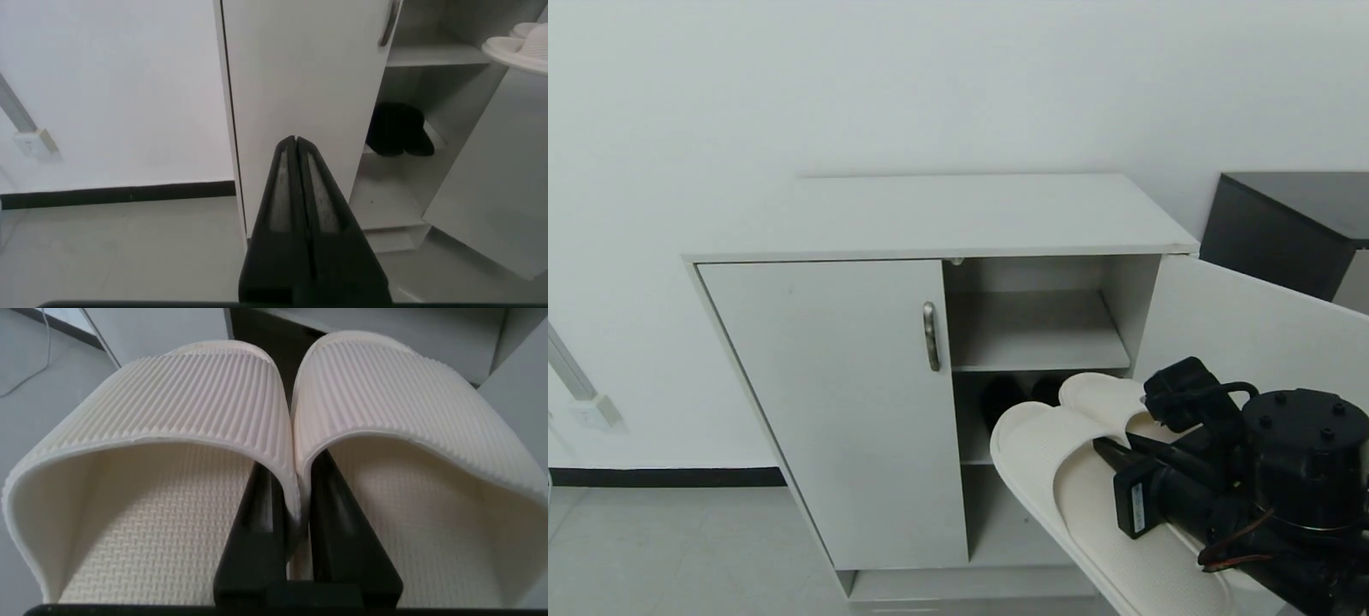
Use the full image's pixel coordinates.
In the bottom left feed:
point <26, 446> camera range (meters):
0.898
